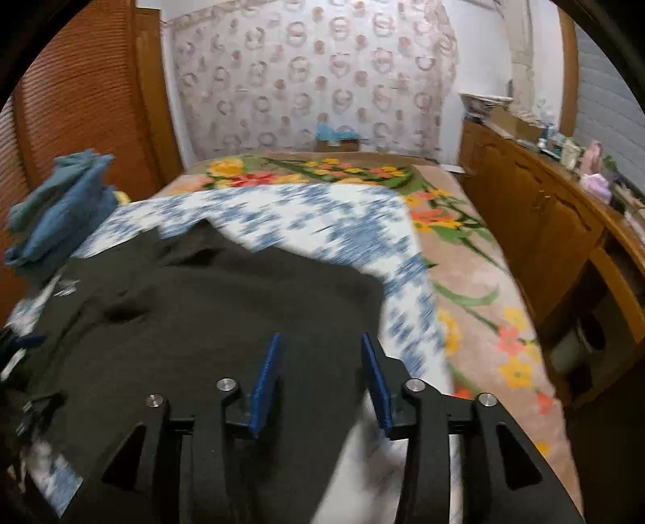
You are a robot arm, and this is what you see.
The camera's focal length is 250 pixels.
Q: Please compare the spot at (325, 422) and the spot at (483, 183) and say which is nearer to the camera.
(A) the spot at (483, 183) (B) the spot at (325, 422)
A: B
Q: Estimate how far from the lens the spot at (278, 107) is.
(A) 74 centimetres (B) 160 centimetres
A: B
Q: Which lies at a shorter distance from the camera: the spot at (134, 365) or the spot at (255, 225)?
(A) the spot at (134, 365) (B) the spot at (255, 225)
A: A
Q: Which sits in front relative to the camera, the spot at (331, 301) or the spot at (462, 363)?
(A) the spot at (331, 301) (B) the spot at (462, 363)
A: A
